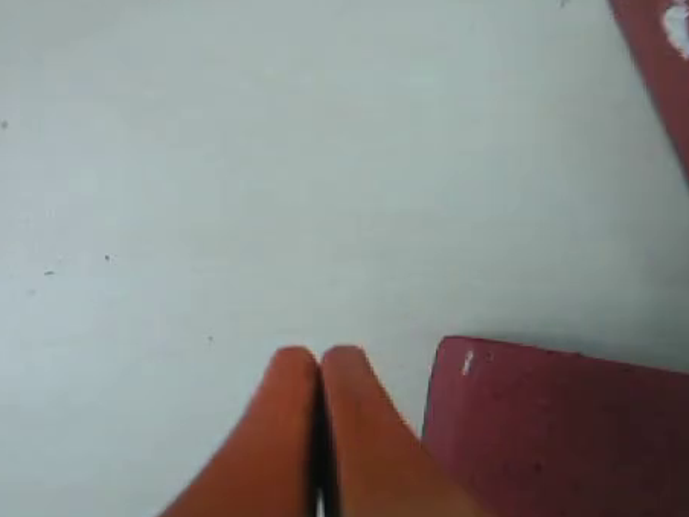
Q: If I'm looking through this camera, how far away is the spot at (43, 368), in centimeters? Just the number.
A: 25.5
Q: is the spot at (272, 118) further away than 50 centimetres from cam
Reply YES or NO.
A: NO
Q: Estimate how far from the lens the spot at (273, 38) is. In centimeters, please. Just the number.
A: 26.8
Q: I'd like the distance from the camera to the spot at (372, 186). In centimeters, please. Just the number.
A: 26.6
